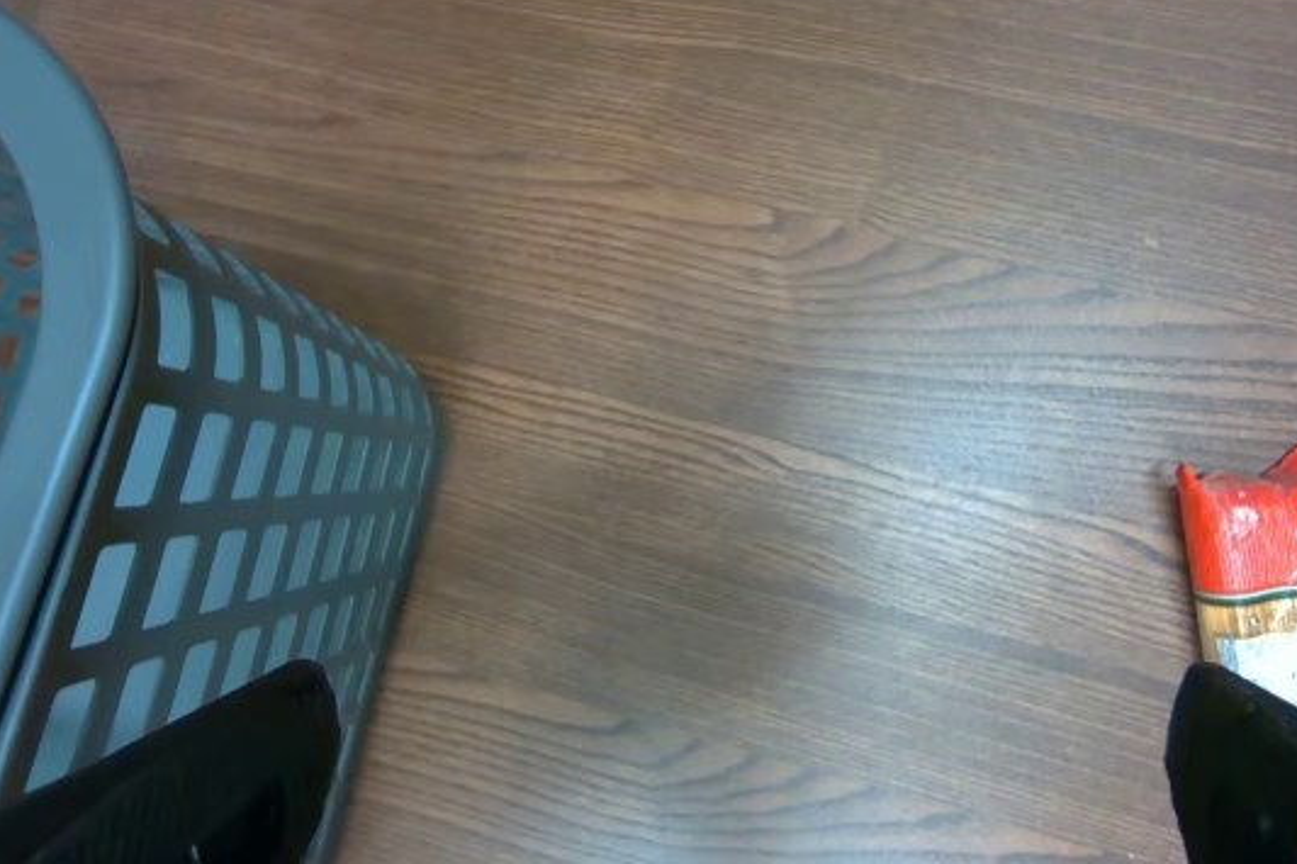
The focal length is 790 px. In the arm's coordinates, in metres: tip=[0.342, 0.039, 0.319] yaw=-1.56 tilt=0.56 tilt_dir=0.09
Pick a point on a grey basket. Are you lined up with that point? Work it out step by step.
Grey basket: at (210, 451)
Spot straight below the gripper: (771, 552)
Gap right in the picture: about -0.158 m
Gap up in the picture: about 0.039 m
Picture right, in the arm's axes = (cos(yaw), sin(yaw)) = (cos(-1.56), sin(-1.56)) = (0.011, -1.000)
Picture up, in the arm's axes = (-sin(yaw), cos(yaw)) = (1.000, 0.011)
Move = gap right * picture right + gap up * picture up = -0.158 * (0.011, -1.000) + 0.039 * (1.000, 0.011) = (0.037, 0.158) m
New position = tip + move = (0.342, 0.039) + (0.037, 0.158) = (0.379, 0.197) m
Distance to move = sqrt(0.037^2 + 0.158^2) = 0.162 m
Lined up (within 0.02 m)? 0.162 >= 0.02, so no
